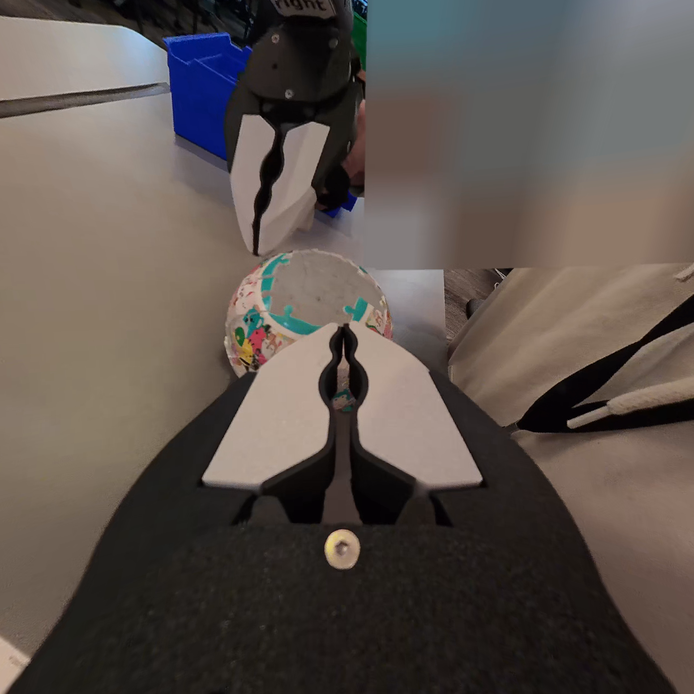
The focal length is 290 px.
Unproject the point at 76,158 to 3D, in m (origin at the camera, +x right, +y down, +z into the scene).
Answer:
(-0.297, -0.206, 0.319)

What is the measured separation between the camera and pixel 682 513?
147 mm

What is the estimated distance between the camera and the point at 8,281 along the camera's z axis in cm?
21.9

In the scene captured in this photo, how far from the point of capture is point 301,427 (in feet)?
0.25

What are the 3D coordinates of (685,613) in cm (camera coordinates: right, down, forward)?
(15.6, 12.3, 13.4)

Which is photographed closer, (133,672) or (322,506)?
(133,672)

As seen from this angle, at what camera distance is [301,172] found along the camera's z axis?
0.19 meters

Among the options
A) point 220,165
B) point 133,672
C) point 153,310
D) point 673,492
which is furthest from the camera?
point 220,165

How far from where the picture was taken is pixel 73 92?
0.38m

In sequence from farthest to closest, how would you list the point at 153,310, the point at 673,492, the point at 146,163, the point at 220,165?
the point at 220,165
the point at 146,163
the point at 153,310
the point at 673,492

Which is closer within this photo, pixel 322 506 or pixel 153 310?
pixel 322 506

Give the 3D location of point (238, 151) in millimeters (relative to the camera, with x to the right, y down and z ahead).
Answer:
(-73, -132, 196)

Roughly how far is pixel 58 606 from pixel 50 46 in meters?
0.68

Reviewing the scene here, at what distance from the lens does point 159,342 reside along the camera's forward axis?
246 mm

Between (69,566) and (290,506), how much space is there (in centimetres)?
17.7

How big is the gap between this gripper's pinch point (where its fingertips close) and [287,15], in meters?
0.21

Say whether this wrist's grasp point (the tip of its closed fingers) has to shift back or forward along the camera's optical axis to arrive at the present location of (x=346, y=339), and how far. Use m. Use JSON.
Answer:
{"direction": "back", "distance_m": 0.023}

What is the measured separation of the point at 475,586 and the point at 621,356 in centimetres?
22.0

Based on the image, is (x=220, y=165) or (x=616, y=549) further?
(x=220, y=165)

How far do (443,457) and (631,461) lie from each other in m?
0.19

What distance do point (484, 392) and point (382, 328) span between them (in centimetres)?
15.7

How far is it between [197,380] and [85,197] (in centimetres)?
23.3

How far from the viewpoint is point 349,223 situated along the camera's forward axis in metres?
0.52

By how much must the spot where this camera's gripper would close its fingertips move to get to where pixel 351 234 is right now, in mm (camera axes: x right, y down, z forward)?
(9, -185, 361)

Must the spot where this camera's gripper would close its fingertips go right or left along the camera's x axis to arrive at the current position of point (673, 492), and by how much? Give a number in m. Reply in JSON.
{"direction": "right", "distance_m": 0.173}

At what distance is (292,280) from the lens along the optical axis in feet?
0.59

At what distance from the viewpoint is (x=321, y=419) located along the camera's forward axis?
0.08 metres
